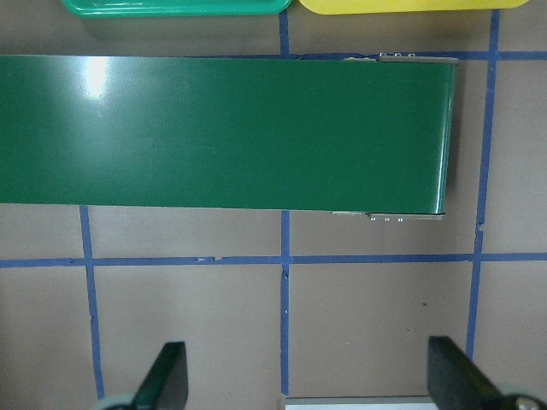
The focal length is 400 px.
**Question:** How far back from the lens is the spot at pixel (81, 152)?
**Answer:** ~40.4 cm

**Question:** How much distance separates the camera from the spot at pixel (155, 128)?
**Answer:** ~40.0 cm

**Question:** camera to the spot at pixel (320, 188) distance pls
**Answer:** ~40.6 cm

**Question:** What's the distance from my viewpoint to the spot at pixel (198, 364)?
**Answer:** ~51.8 cm

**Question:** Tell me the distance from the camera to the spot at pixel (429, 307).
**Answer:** ~50.4 cm

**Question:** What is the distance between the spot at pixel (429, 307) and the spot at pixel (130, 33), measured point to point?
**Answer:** ~48.7 cm

